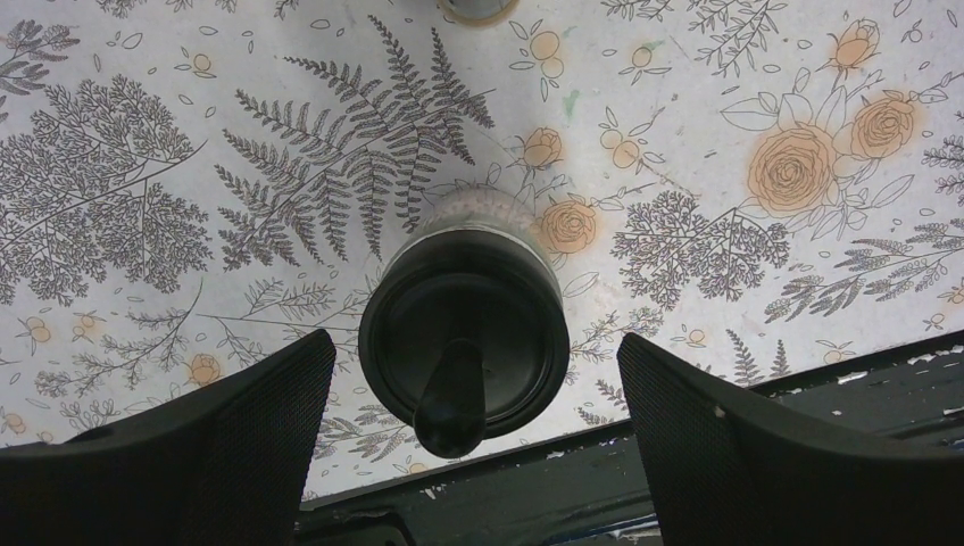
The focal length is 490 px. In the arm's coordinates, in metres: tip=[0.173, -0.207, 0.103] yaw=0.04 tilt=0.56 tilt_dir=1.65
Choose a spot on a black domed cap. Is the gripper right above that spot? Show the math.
Black domed cap: at (464, 347)
Going straight down, the gripper lands at: (477, 339)
Offset right in the image ≈ -0.003 m
Offset up in the image ≈ 0.005 m
Image right, in the arm's axes = (cos(yaw), sin(yaw)) = (cos(0.04), sin(0.04)) = (0.999, 0.040)
Image up, in the arm's axes = (-sin(yaw), cos(yaw)) = (-0.040, 0.999)
Move = offset right * image right + offset up * image up = -0.003 * (0.999, 0.040) + 0.005 * (-0.040, 0.999) = (-0.003, 0.005) m
Goal = tip + move = (0.173, -0.207) + (-0.003, 0.005) = (0.170, -0.202) m
Distance to move = sqrt((-0.003)^2 + 0.005^2) = 0.006 m
Lined up (within 0.02 m)? 0.006 < 0.02, so yes
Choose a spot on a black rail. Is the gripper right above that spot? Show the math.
Black rail: at (591, 469)
Going straight down, the gripper lands at: (477, 339)
Offset right in the image ≈ 0.063 m
Offset up in the image ≈ -0.128 m
Image right, in the arm's axes = (cos(yaw), sin(yaw)) = (cos(0.04), sin(0.04)) = (0.999, 0.040)
Image up, in the arm's axes = (-sin(yaw), cos(yaw)) = (-0.040, 0.999)
Move = offset right * image right + offset up * image up = 0.063 * (0.999, 0.040) + (-0.128) * (-0.040, 0.999) = (0.068, -0.125) m
Goal = tip + move = (0.173, -0.207) + (0.068, -0.125) = (0.241, -0.332) m
Distance to move = sqrt(0.068^2 + (-0.125)^2) = 0.142 m
Lined up (within 0.02 m)? 0.142 >= 0.02, so no
